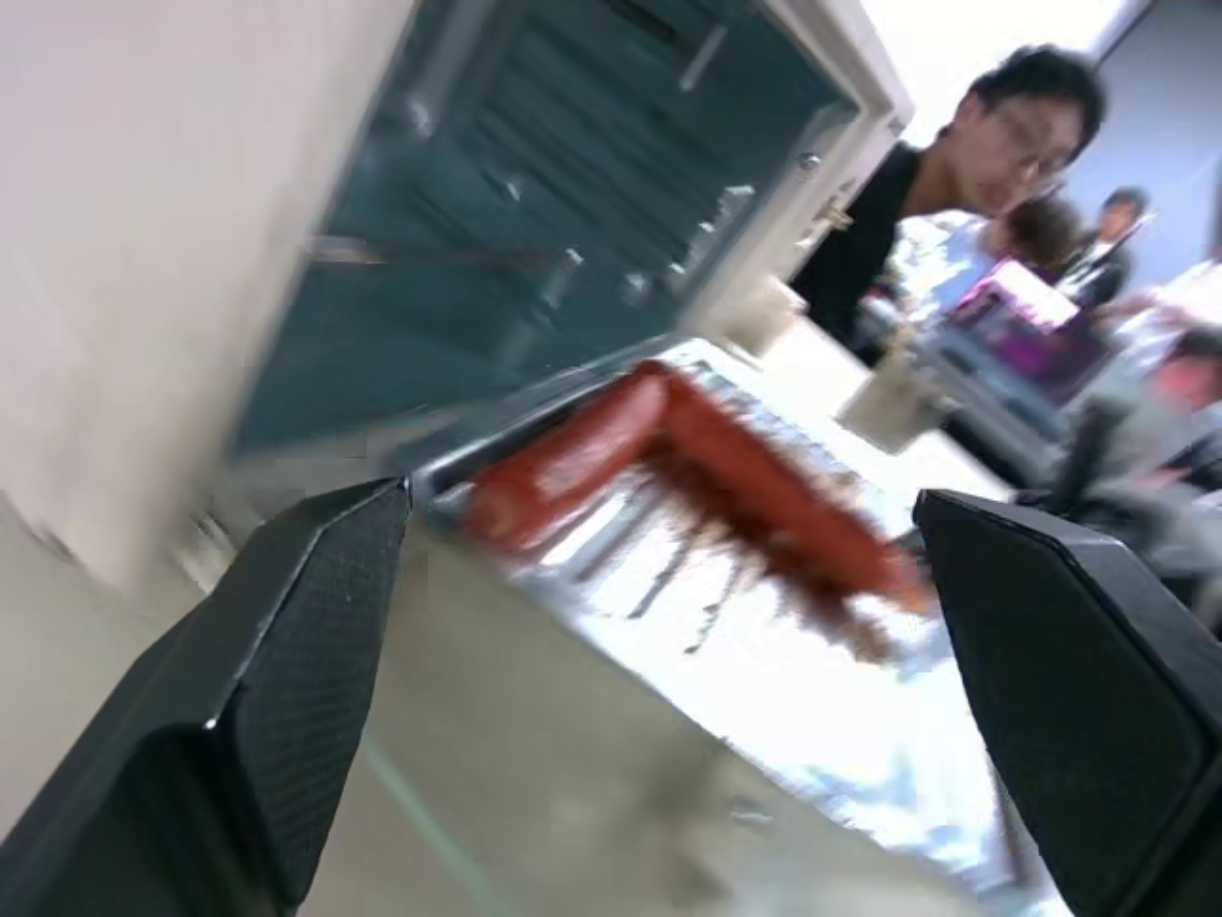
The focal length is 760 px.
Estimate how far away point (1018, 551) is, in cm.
8.1
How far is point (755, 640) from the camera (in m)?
0.221
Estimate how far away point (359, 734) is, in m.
0.081
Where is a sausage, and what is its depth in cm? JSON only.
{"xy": [545, 482], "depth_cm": 19.8}
